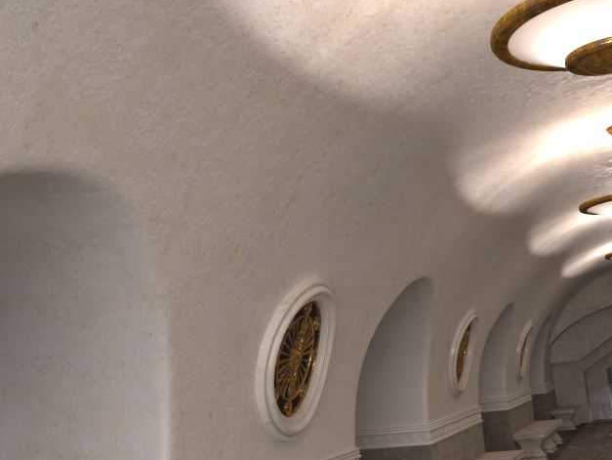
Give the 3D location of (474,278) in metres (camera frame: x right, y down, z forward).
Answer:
(2.21, 0.64, 11.22)

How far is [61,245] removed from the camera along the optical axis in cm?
452

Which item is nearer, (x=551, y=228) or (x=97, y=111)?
(x=97, y=111)

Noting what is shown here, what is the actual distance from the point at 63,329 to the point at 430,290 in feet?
18.1

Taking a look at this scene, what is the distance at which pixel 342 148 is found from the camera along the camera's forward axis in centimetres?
563

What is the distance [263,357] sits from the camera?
234 inches

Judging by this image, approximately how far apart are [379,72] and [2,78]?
2530 millimetres

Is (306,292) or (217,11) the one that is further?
(306,292)

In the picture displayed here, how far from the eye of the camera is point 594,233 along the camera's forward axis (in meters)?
14.8

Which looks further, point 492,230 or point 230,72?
point 492,230

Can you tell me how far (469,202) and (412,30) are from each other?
3.95 meters

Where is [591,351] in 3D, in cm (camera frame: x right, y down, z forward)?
(758, 321, 2244)

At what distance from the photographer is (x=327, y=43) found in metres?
4.53

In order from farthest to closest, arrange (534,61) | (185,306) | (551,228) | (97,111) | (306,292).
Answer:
(551,228) → (306,292) → (185,306) → (534,61) → (97,111)

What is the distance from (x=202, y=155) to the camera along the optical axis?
4427mm

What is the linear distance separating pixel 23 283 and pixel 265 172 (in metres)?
1.46

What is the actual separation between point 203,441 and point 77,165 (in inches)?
89.4

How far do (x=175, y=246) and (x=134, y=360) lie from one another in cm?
78

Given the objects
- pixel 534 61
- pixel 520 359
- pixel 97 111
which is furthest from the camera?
pixel 520 359

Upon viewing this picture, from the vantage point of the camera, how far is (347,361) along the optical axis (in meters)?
7.68

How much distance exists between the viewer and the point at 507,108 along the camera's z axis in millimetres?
6832

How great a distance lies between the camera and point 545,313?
62.6 feet

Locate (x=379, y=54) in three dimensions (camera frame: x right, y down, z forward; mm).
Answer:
(418, -998, 4945)
